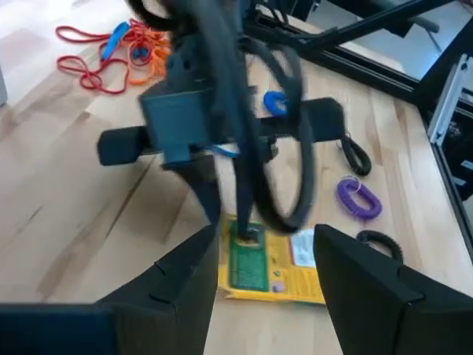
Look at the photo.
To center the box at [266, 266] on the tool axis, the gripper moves 1.0 cm to the right and 9.5 cm down.
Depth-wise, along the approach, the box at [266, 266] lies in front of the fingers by 11.8 cm.
